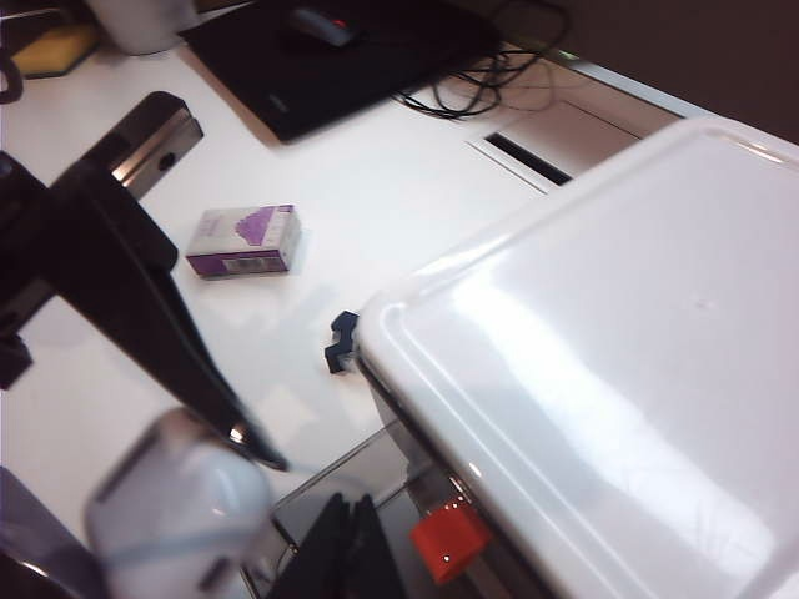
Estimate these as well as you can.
Is the separation between the white-and-purple box at column 237, row 240 and the tool tip below 20 cm? -> no
Report the distance the small black clip at column 340, row 348 lies ahead of the fingertips along the gripper's heading. In cm, please. Round it. Reply in plain English. -> Still 22 cm.
Which side would I find the small black clip at column 340, row 348 on relative to my fingers, left or right? Reply in plain English. -> left
